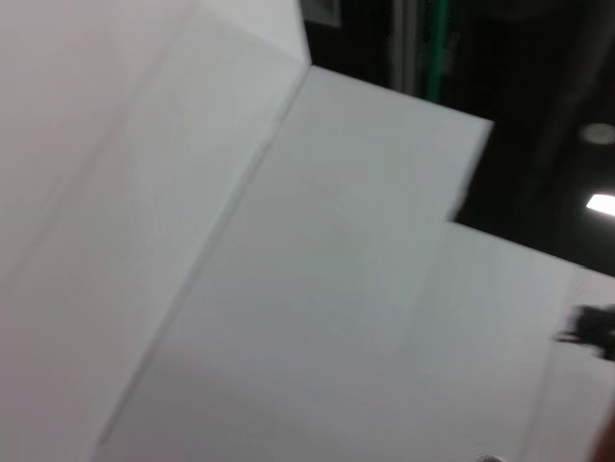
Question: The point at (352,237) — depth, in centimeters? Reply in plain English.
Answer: The point at (352,237) appears at a camera distance of 105.9cm.

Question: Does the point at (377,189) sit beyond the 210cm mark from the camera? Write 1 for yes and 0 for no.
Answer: 0

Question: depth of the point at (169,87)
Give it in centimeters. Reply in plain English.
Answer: The z-distance from the camera to the point at (169,87) is 79.6cm.

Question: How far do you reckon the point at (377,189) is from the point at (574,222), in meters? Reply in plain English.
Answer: The straight-line distance between the point at (377,189) and the point at (574,222) is 3.871m.

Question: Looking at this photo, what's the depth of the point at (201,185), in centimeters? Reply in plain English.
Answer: From the viewpoint of this photo, the point at (201,185) is 95.1cm away.

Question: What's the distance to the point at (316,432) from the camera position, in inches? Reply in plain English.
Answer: The camera sees the point at (316,432) at a depth of 36.3in.

